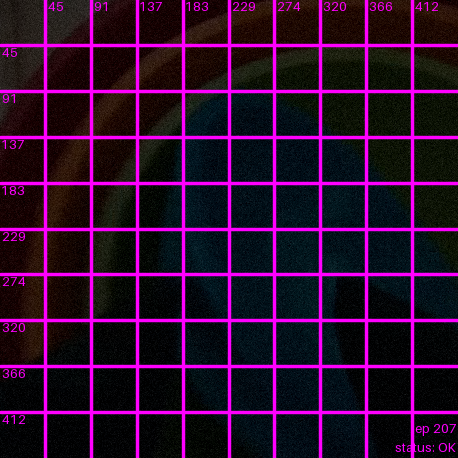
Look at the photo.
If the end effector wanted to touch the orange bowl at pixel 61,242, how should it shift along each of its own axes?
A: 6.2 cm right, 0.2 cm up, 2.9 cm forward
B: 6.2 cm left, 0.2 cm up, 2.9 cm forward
B
